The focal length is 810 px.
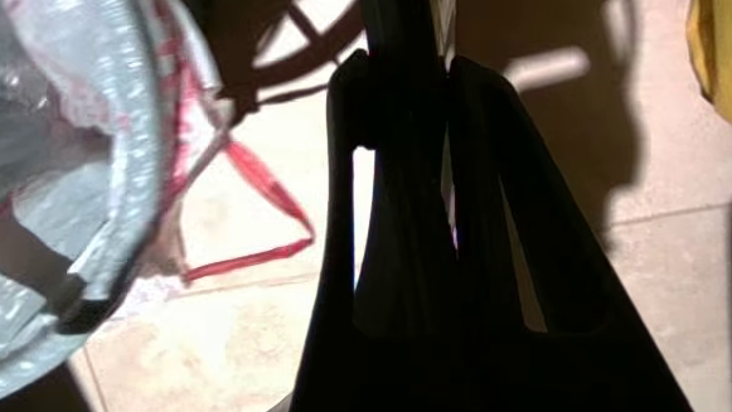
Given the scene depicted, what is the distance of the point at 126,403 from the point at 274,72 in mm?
298

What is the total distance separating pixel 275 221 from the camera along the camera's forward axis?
599 mm

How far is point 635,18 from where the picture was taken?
532 millimetres

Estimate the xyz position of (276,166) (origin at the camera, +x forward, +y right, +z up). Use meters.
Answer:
(0.583, -0.065, 0.029)

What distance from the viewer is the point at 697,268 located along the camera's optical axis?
607 mm

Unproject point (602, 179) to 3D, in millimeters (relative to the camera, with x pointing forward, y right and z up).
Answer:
(579, 167, 19)

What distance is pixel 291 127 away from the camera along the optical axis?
22.45 inches

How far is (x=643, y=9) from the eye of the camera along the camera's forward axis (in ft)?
1.74

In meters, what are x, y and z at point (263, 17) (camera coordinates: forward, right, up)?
(0.533, -0.069, 0.126)

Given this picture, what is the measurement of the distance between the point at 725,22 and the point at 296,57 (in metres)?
0.27

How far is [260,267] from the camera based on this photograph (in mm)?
617

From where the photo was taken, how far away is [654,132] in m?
0.56

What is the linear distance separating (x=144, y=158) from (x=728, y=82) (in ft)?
1.26

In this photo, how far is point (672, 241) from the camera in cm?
59.8

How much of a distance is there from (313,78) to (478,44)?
115 mm

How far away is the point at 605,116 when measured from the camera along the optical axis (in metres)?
0.56
